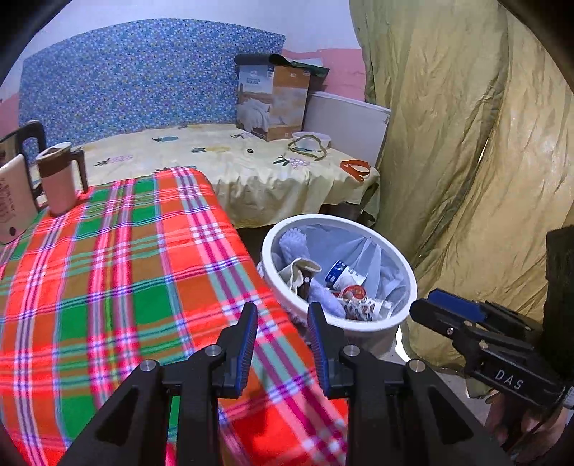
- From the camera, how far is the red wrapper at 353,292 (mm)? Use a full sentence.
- From the lens, the red wrapper at 353,292 is about 318 millimeters away.
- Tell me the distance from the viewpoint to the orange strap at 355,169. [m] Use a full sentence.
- Looking through the camera, the orange strap at 355,169 is about 0.950 meters away.
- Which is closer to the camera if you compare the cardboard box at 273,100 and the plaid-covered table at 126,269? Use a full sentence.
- The nearer to the camera, of the cardboard box at 273,100 and the plaid-covered table at 126,269, is the plaid-covered table.
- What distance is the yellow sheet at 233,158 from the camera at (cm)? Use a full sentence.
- Measured from the camera, the yellow sheet at 233,158 is 81.3 centimeters away.
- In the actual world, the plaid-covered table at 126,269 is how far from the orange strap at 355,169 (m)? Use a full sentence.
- In the real scene, the plaid-covered table at 126,269 and the orange strap at 355,169 are separated by 0.988 meters, point to point.
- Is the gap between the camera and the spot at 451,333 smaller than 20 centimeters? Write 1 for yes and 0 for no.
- 1
